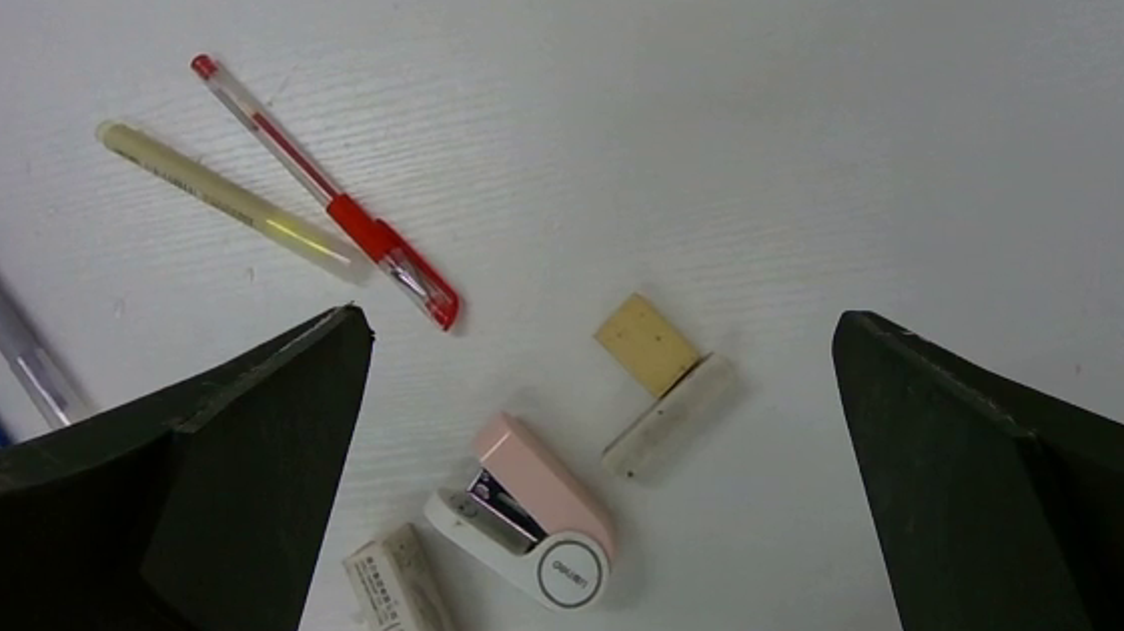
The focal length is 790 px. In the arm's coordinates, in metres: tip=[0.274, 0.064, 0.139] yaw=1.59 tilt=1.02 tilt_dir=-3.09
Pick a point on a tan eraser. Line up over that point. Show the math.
Tan eraser: pixel (646, 345)
Spot straight below the gripper: (621, 336)
Gap right in the image ≈ 0.009 m
Gap up in the image ≈ -0.003 m
Image right, in the arm's axes = (cos(yaw), sin(yaw)) = (cos(1.59), sin(1.59)) = (-0.019, 1.000)
Image up, in the arm's axes = (-sin(yaw), cos(yaw)) = (-1.000, -0.019)
Move = gap right · image right + gap up · image up = 0.009 · (-0.019, 1.000) + (-0.003) · (-1.000, -0.019) = (0.003, 0.009) m
New position = tip + move = (0.274, 0.064) + (0.003, 0.009) = (0.277, 0.073) m
Distance to move = √(0.003² + 0.009²) = 0.009 m
Lined up before moving (within 0.02 m)? 0.009 < 0.02, so yes
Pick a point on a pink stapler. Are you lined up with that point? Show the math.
Pink stapler: pixel (531, 531)
Spot straight below the gripper: (621, 336)
Gap right in the image ≈ -0.029 m
Gap up in the image ≈ -0.064 m
Image right, in the arm's axes = (cos(yaw), sin(yaw)) = (cos(1.59), sin(1.59)) = (-0.019, 1.000)
Image up, in the arm's axes = (-sin(yaw), cos(yaw)) = (-1.000, -0.019)
Move = gap right · image right + gap up · image up = -0.029 · (-0.019, 1.000) + (-0.064) · (-1.000, -0.019) = (0.065, -0.028) m
New position = tip + move = (0.274, 0.064) + (0.065, -0.028) = (0.339, 0.036) m
Distance to move = √(0.065² + (-0.028)²) = 0.071 m
Lined up (within 0.02 m)? 0.071 ≥ 0.02, so no
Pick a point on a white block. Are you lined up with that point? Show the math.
White block: pixel (664, 429)
Spot straight below the gripper: (621, 336)
Gap right in the image ≈ 0.014 m
Gap up in the image ≈ -0.031 m
Image right, in the arm's axes = (cos(yaw), sin(yaw)) = (cos(1.59), sin(1.59)) = (-0.019, 1.000)
Image up, in the arm's axes = (-sin(yaw), cos(yaw)) = (-1.000, -0.019)
Move = gap right · image right + gap up · image up = 0.014 · (-0.019, 1.000) + (-0.031) · (-1.000, -0.019) = (0.031, 0.015) m
New position = tip + move = (0.274, 0.064) + (0.031, 0.015) = (0.305, 0.079) m
Distance to move = √(0.031² + 0.015²) = 0.034 m
Lined up (within 0.02 m)? 0.034 ≥ 0.02, so no
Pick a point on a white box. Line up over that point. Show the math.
White box: pixel (407, 611)
Spot straight below the gripper: (621, 336)
Gap right in the image ≈ -0.068 m
Gap up in the image ≈ -0.088 m
Image right, in the arm's axes = (cos(yaw), sin(yaw)) = (cos(1.59), sin(1.59)) = (-0.019, 1.000)
Image up, in the arm's axes = (-sin(yaw), cos(yaw)) = (-1.000, -0.019)
Move = gap right · image right + gap up · image up = -0.068 · (-0.019, 1.000) + (-0.088) · (-1.000, -0.019) = (0.089, -0.066) m
New position = tip + move = (0.274, 0.064) + (0.089, -0.066) = (0.363, -0.002) m
Distance to move = √(0.089² + (-0.066)²) = 0.111 m
Lined up before moving (within 0.02 m)? 0.111 ≥ 0.02, so no
